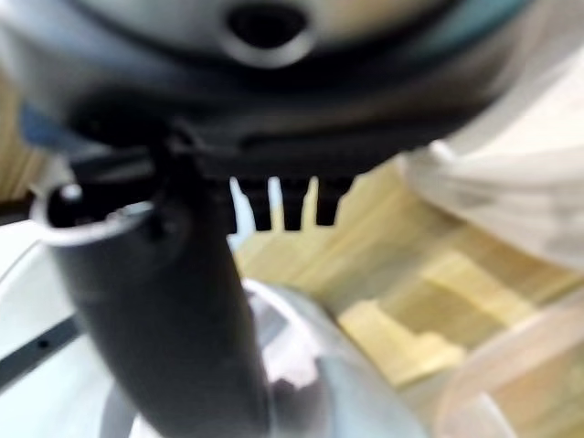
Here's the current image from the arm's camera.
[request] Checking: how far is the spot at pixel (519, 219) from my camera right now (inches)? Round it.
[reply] It's roughly 5 in from the lens.
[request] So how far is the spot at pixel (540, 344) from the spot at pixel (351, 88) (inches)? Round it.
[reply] That's roughly 6 in.
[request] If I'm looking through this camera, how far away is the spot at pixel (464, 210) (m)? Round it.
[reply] I'd estimate 0.15 m.
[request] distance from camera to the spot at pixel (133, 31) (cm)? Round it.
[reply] It's roughly 4 cm from the lens.
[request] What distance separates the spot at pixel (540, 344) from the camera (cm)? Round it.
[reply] The camera is 12 cm from the spot at pixel (540, 344).
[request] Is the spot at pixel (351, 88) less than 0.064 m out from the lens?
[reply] yes
